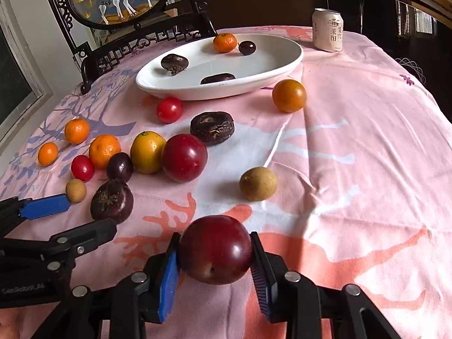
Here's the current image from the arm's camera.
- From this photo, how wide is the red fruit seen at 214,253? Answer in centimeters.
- The red fruit seen at 214,253: about 3.8 cm.
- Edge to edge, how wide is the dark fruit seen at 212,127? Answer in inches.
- It measures about 1.6 in.
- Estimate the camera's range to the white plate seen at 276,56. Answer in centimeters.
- About 27.9 cm.
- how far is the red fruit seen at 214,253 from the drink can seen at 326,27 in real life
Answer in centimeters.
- Looks like 42.7 cm.
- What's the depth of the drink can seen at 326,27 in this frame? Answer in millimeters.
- About 263 mm.
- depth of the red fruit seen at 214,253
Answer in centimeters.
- Roughly 9.4 cm.
